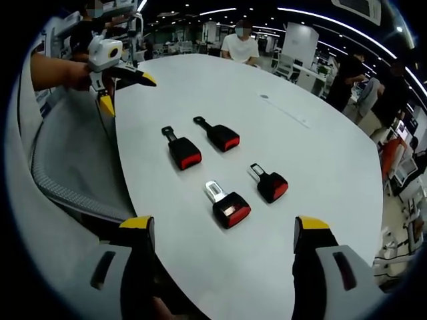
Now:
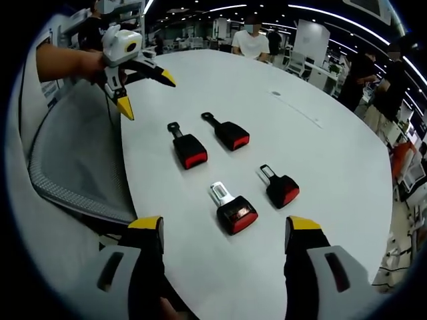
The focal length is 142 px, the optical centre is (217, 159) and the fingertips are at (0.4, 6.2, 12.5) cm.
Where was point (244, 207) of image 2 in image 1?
[238, 202]
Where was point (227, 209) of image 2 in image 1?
[222, 204]
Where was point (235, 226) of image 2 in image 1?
[230, 220]
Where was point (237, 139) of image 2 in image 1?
[228, 140]
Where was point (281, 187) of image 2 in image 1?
[270, 183]
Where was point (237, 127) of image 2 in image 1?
[228, 130]
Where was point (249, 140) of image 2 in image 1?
[239, 141]
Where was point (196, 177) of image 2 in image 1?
[191, 176]
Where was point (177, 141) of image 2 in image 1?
[172, 143]
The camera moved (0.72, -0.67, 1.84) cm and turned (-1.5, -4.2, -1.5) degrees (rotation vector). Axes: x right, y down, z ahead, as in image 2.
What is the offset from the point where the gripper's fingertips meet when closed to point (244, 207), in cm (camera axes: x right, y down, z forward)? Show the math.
Match in image 1: (238, 202)
Lens distortion: small
Without the rotation = (238, 202) rotated by (1.5, 4.2, 1.5) degrees = (247, 199)
Parallax in y = 199 - 207 = -8 px, too small to triangulate
Depth ~ 19.5 cm
Right of the camera ~ 4.0 cm
Down from the camera ~ 7.0 cm
From the fingertips = (right, down, depth) - fingertips = (4.0, 7.0, 19.5) - (0.4, 6.2, 12.5) = (3.6, 0.8, 7.0) cm
If I closed now, would that point be between the fingertips? no
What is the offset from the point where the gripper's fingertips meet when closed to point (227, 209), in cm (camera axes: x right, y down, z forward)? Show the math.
Match in image 1: (222, 204)
Lens distortion: small
Without the rotation = (222, 204) rotated by (1.5, 4.2, 1.5) degrees = (231, 200)
Parallax in y = 200 - 209 = -9 px, too small to triangulate
Depth ~ 19.4 cm
Right of the camera ~ 1.5 cm
Down from the camera ~ 7.1 cm
From the fingertips = (right, down, depth) - fingertips = (1.5, 7.1, 19.4) - (0.4, 6.2, 12.5) = (1.1, 0.9, 6.9) cm
If I closed now, would that point be between the fingertips? no
